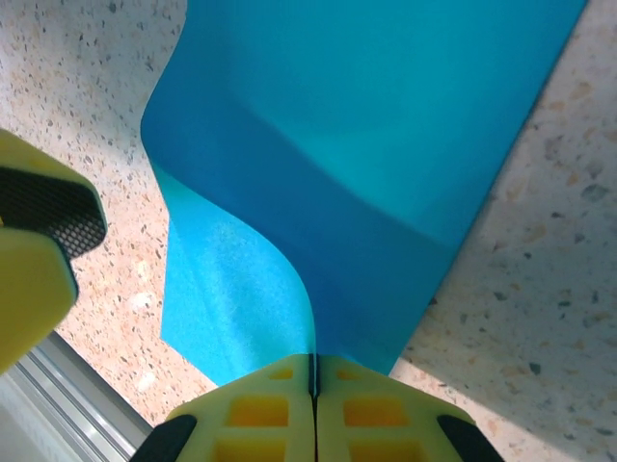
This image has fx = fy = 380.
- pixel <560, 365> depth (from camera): 3.1 inches
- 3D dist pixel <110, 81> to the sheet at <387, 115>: 4.2 inches
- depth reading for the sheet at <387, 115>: 3.3 inches
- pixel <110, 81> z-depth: 5.3 inches
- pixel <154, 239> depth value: 5.8 inches
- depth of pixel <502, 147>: 2.9 inches
